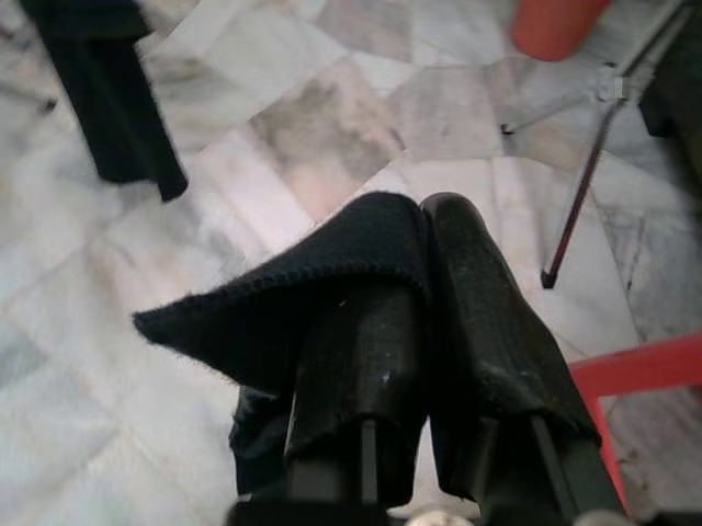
I'm checking: point (550, 162) further than 200 centimeters from the camera? Answer in JSON.
Answer:
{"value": false}
Does point (145, 229) lie beyond 100 centimeters of the camera? Answer in JSON.
Answer:
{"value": false}
How much distance separates the camera from point (222, 126) in cm? Roughly is fine. Answer in JSON.
Answer:
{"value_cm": 100}
